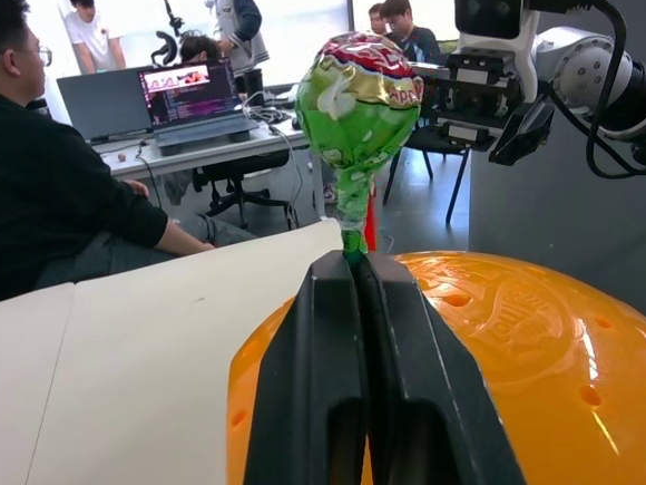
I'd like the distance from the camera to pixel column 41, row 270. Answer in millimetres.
I'd say 894 mm.

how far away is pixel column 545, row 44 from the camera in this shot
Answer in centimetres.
I'd say 31.3 cm.

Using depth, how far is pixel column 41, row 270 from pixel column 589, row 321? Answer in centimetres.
It comes to 101.2 cm.

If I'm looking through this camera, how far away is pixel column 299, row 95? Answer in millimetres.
105 mm from the camera.

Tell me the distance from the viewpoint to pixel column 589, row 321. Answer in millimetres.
127 mm from the camera.

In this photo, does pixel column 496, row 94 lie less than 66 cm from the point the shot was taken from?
Yes

